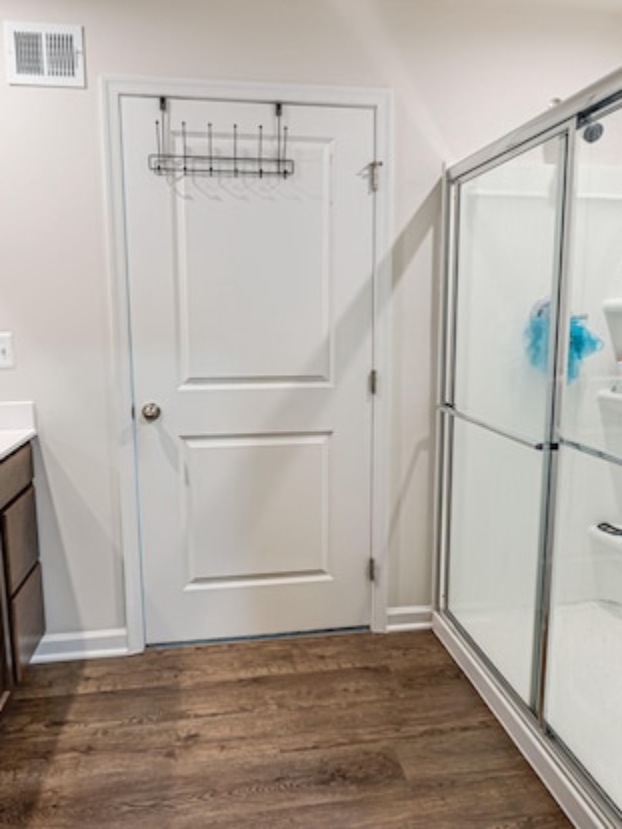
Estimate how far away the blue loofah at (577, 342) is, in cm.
179.7
